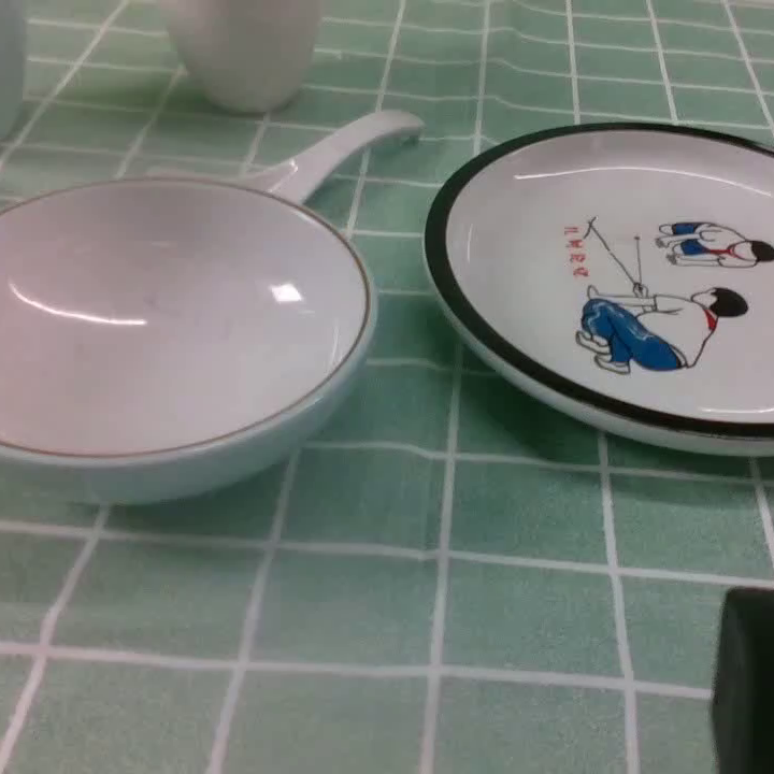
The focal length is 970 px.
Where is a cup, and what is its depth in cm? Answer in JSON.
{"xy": [241, 39], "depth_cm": 40.8}
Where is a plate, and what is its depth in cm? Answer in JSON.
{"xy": [685, 283], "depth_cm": 37.2}
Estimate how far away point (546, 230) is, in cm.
38.7
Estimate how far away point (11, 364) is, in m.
0.289
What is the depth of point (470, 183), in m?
0.377
